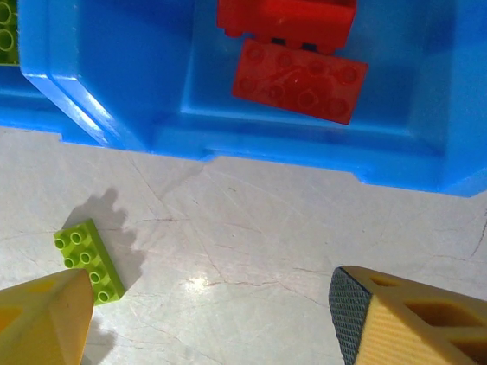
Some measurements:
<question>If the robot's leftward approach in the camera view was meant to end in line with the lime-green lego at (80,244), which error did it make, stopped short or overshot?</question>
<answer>Stopped short</answer>
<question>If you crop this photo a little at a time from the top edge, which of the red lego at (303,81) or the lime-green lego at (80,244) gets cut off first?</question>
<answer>The red lego</answer>
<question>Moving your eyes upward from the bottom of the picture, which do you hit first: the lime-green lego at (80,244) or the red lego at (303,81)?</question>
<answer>The lime-green lego</answer>
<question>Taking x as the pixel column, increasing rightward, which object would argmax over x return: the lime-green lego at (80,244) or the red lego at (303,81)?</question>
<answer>The red lego</answer>
